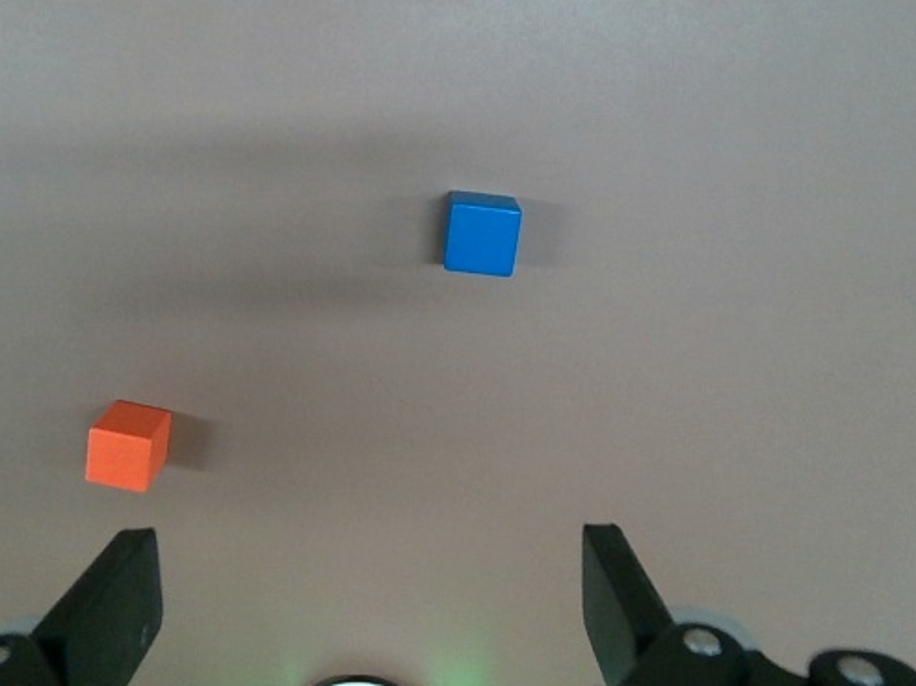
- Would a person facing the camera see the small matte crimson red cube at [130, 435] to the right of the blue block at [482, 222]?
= yes
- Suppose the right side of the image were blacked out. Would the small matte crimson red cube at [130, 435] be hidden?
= no
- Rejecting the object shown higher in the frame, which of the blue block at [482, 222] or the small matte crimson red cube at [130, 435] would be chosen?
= the small matte crimson red cube
